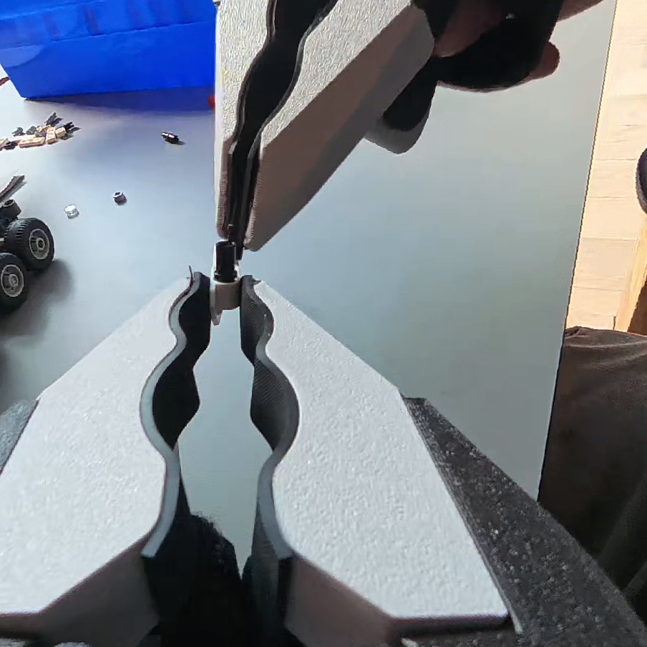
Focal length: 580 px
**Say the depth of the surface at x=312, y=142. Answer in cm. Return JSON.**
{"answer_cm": 14.2}

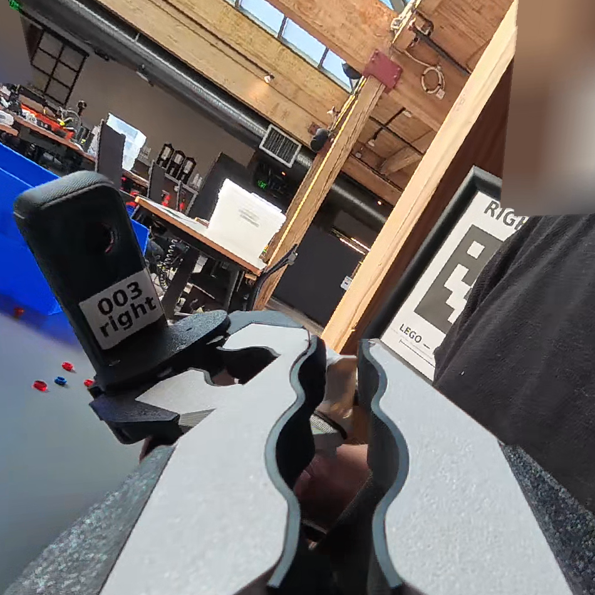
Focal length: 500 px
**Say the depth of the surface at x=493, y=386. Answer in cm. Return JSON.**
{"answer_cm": 30.1}

